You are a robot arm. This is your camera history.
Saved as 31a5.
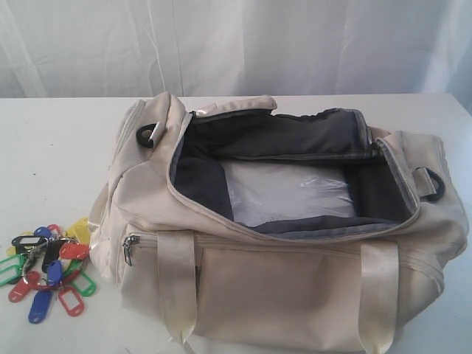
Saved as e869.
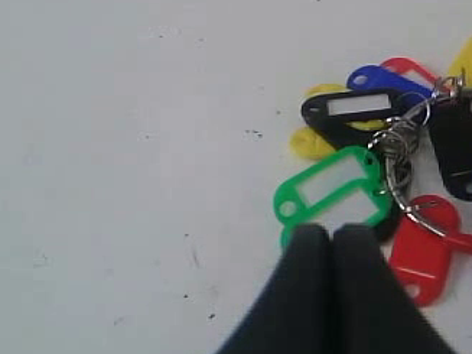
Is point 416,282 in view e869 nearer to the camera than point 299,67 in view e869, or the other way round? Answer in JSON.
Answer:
{"result": "point 416,282 in view e869"}
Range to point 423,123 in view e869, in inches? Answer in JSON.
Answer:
{"result_in": 11.9}
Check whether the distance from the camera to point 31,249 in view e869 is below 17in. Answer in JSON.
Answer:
{"result": true}
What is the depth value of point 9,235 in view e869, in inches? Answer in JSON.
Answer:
{"result_in": 12.4}
